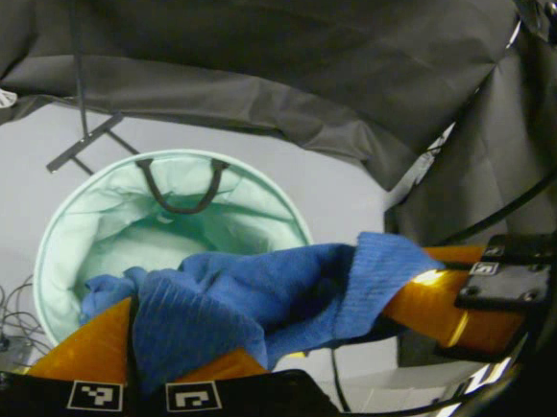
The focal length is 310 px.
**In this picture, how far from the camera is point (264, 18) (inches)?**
That's 24.5 in.

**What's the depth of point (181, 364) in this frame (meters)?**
It's 0.095 m away.

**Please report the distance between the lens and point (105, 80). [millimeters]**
It's 689 mm away.

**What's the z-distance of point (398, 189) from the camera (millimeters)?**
I'd say 1227 mm.

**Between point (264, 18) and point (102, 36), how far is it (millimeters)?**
My estimate is 434 mm.

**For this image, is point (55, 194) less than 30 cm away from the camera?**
no

